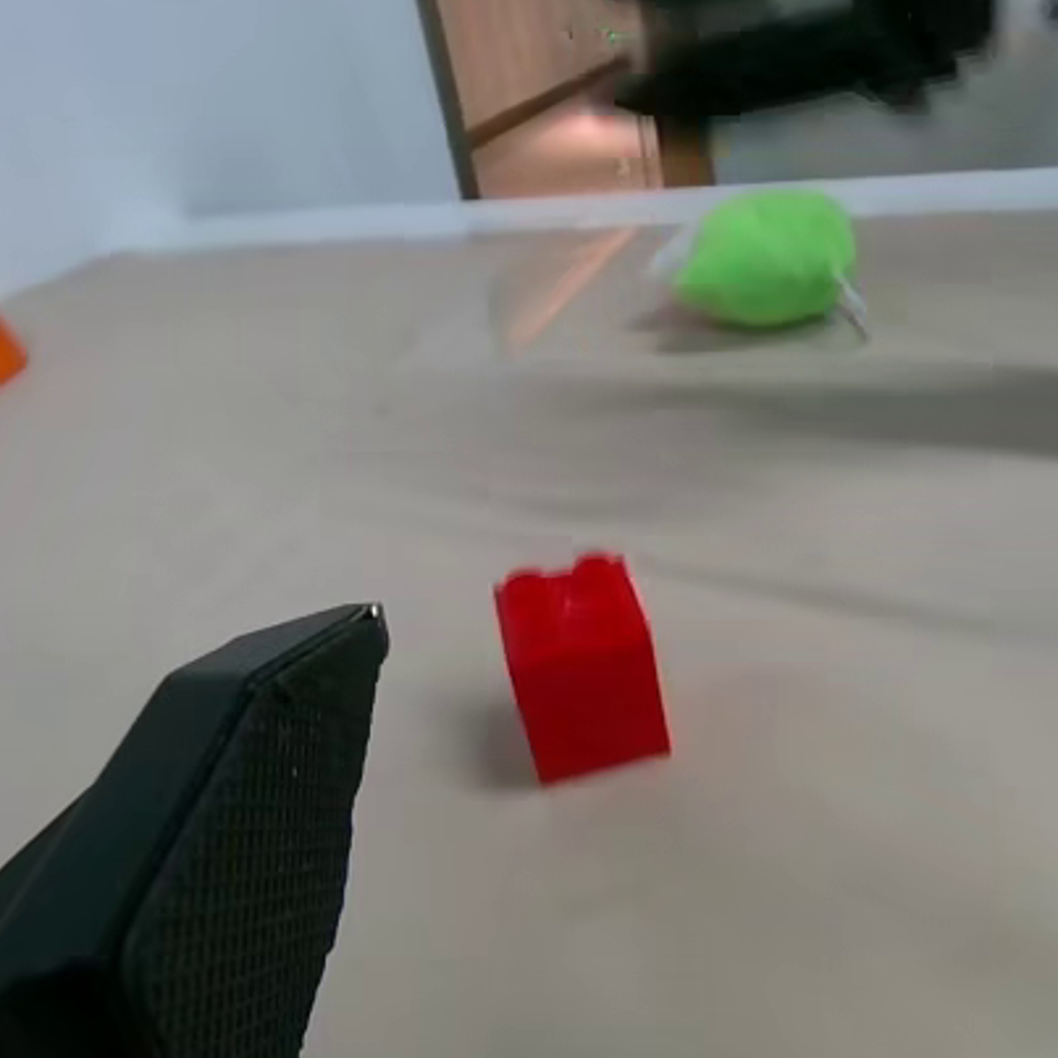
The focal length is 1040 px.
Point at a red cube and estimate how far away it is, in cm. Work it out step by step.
Location: (578, 631)
Edge pixels: (560, 574), (608, 768)
Size in the image = √((608 − 560)² + (768 − 574)²) = 200 px
True size ≈ 4.5 cm
Distance = focal length × true size / size in the image = 1040 × 4.5 / 200 = 23.4 cm
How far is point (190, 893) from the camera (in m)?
0.062
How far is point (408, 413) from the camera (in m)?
0.430
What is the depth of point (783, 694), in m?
0.247
